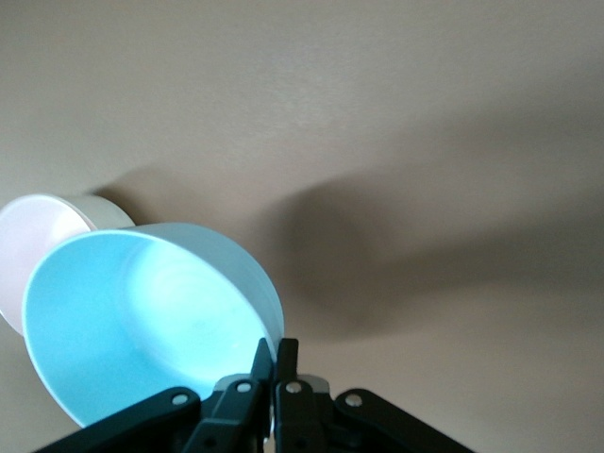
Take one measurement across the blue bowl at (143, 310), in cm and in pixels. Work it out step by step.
Physical span ≈ 11.2 cm
Edge pixels: (27, 343), (272, 286)
Span in the image = sqrt((272 - 27)^2 + (343 - 286)^2) = 252 px
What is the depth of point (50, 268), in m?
0.157
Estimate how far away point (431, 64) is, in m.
0.211
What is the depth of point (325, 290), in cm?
28.1
